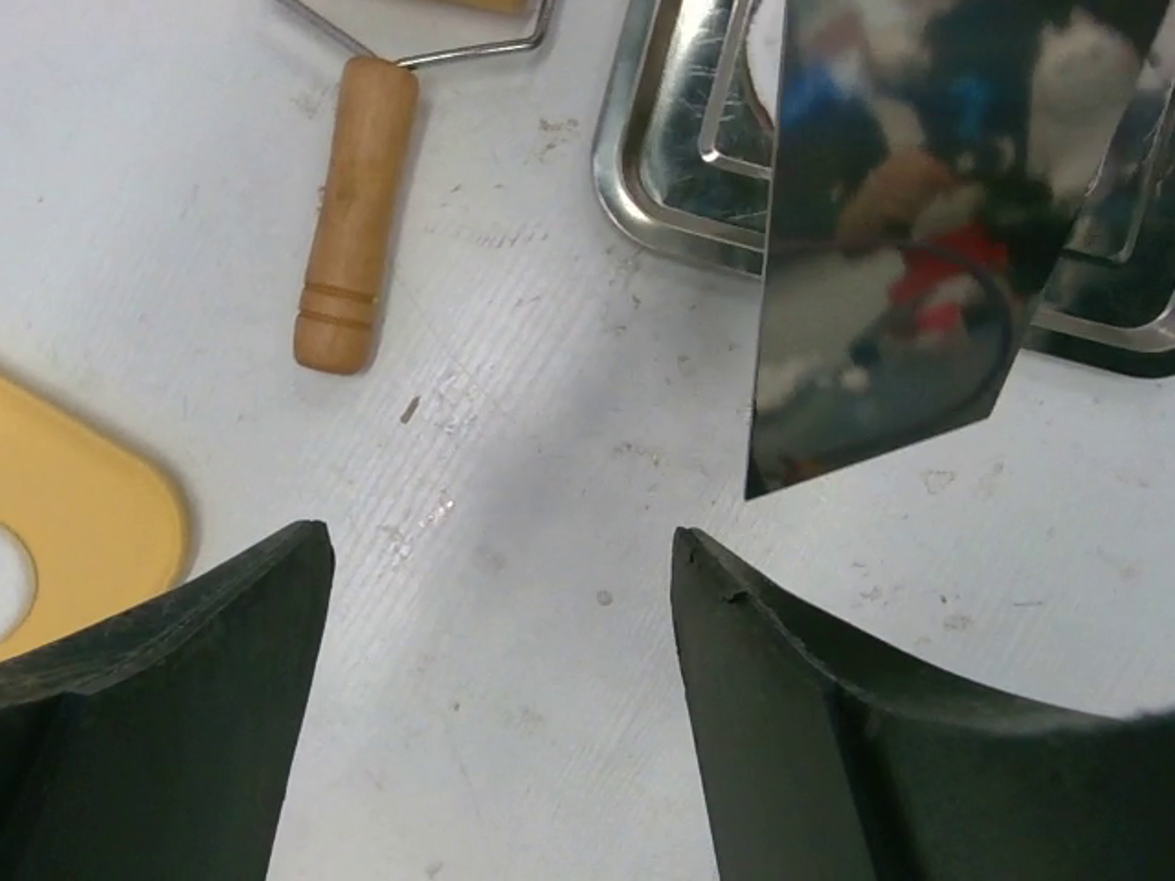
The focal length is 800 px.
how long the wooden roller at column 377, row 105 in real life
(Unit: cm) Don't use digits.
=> Eleven centimetres
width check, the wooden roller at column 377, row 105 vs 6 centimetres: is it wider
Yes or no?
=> No
